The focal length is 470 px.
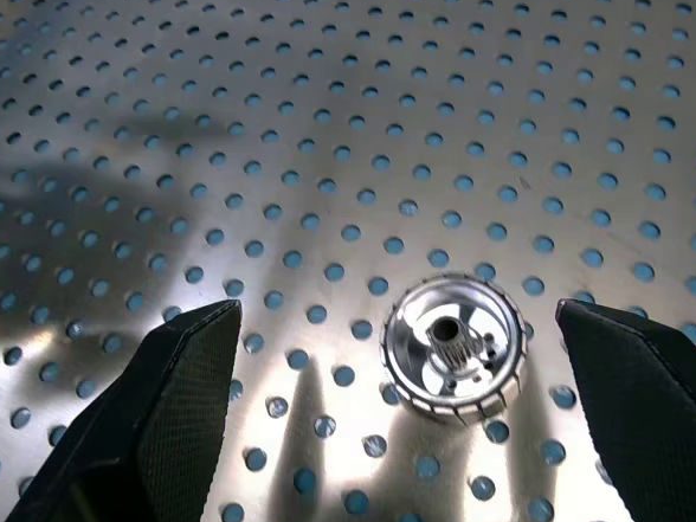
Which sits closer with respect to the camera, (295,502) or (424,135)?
(295,502)

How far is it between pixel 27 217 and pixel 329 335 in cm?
14.6

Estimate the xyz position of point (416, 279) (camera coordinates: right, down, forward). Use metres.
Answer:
(0.024, 0.007, 0.167)

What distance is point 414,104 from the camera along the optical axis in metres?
0.202

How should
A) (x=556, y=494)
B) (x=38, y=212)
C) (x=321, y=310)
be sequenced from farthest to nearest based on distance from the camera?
(x=38, y=212) > (x=321, y=310) > (x=556, y=494)

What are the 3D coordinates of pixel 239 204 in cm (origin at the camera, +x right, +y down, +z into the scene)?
(-4.4, -2.3, 19.0)

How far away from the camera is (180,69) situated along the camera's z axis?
0.231m

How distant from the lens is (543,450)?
13.9cm

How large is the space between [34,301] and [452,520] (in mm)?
172

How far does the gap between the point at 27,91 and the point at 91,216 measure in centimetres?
9.6

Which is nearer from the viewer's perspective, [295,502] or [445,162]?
[295,502]

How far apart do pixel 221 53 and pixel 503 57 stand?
13.4 cm

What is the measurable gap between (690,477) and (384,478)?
3.68 inches

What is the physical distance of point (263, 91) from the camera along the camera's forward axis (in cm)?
21.7

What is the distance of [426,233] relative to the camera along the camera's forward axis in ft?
0.572

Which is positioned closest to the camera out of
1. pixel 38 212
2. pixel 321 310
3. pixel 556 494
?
pixel 556 494

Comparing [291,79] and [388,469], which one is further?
[291,79]

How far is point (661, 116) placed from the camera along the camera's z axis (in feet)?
0.616

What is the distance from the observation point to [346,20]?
0.229 metres

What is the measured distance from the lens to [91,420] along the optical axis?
0.203 feet

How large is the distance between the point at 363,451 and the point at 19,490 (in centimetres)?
11.5

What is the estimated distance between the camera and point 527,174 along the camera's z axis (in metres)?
0.181

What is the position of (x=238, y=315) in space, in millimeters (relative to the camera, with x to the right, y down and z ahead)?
(-24, 12, 103)
